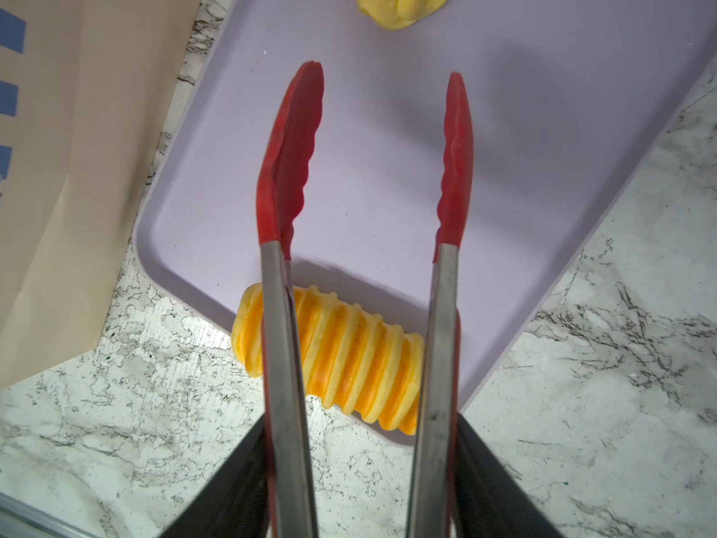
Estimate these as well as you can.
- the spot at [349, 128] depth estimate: 0.20 meters
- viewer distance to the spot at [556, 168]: 0.20 meters
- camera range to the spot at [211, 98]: 0.21 meters
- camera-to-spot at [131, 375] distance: 0.26 meters
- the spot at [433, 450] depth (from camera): 0.07 meters
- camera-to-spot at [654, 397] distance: 0.22 meters
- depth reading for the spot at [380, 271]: 0.22 meters
